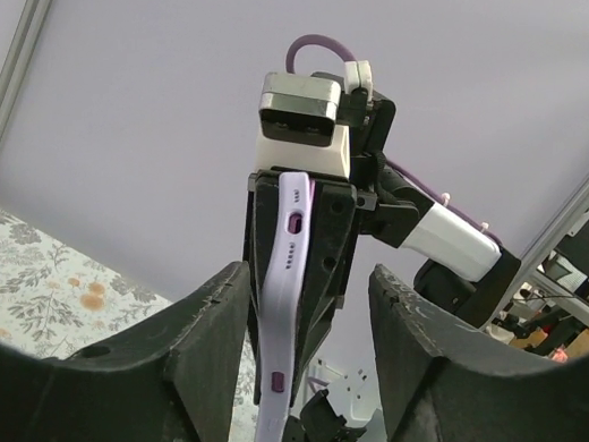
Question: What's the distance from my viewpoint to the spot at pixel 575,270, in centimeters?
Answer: Somewhere near 94.1 centimeters.

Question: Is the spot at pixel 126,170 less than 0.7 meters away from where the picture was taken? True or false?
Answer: false

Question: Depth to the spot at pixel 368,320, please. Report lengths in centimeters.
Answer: Maybe 94.9 centimeters.

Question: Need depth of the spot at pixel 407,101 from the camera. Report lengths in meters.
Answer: Depth: 0.789 meters.

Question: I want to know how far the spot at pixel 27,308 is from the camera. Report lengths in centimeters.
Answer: 68.9 centimeters or so.

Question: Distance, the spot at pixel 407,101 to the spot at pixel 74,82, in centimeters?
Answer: Around 62.2 centimeters, point to point.

